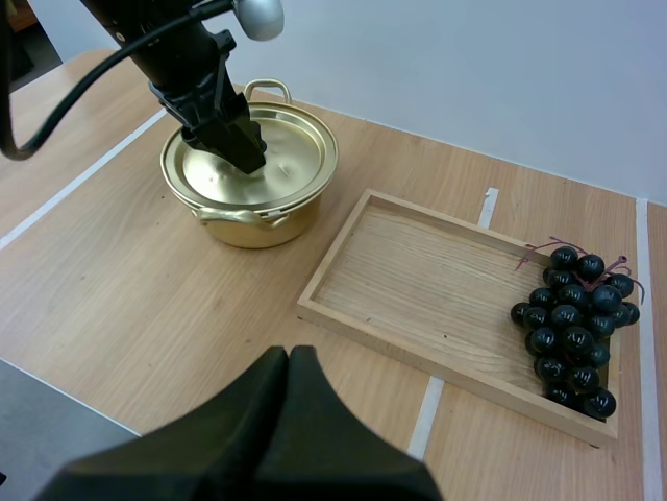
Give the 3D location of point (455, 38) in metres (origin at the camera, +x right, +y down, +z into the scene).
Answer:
(0.128, -0.231, 0.427)

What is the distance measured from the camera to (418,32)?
1.439 ft

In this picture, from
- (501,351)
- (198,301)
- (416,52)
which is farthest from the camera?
(416,52)

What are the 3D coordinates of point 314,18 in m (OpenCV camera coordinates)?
(-0.026, -0.280, 0.476)

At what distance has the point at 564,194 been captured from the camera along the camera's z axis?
475 mm

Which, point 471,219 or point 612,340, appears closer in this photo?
point 612,340

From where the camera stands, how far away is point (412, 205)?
42.3 cm

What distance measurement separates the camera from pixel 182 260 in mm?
403

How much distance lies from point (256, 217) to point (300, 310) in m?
0.090

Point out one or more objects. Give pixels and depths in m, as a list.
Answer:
- worktop (157, 303): 0.372 m

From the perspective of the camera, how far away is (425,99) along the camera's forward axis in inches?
19.49

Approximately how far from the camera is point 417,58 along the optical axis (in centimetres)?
46.1

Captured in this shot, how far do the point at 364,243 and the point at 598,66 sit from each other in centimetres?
28.8

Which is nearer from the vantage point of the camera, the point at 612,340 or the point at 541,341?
the point at 541,341

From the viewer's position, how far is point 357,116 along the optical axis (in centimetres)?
55.5

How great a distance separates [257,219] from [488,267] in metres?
0.227

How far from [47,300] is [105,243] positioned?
0.075 metres

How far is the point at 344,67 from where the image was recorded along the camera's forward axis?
50.8cm
